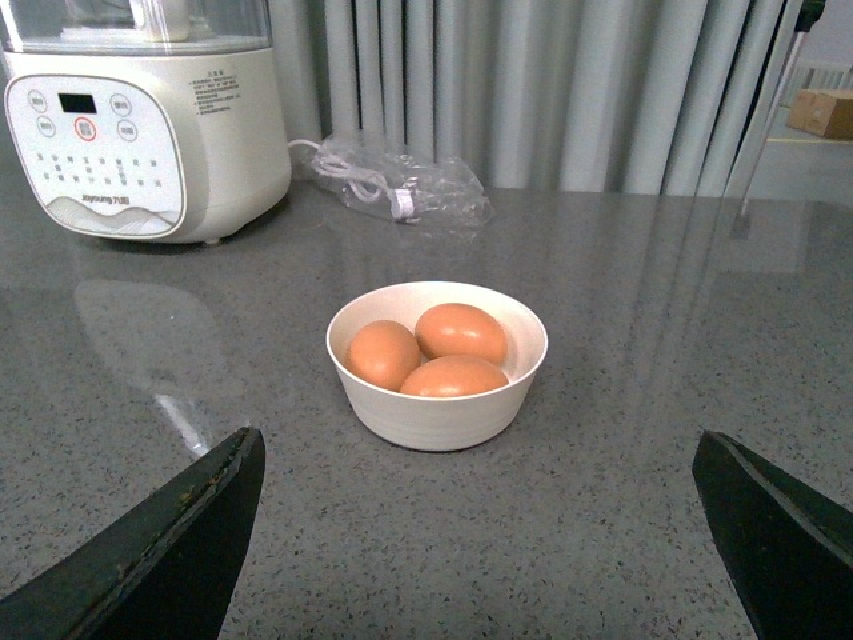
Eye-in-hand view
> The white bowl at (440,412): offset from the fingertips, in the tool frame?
0.2cm left / 8.6cm down / 11.5cm forward
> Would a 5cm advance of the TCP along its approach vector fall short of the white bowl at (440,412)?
Yes
